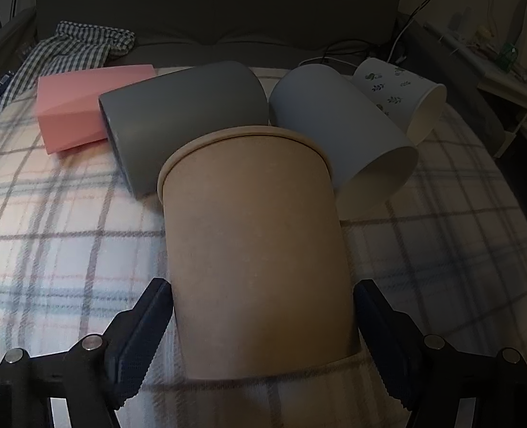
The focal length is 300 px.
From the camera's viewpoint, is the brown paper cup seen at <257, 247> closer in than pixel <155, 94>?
yes
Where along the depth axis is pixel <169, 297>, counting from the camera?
~0.106 meters
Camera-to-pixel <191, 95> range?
~0.159 meters
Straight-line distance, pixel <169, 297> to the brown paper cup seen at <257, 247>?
~0.043 meters
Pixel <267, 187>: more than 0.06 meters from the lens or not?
yes
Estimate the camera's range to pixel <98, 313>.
~0.140 meters
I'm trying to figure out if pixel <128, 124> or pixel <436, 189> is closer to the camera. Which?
pixel <128, 124>
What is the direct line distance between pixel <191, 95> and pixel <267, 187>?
~0.095 meters
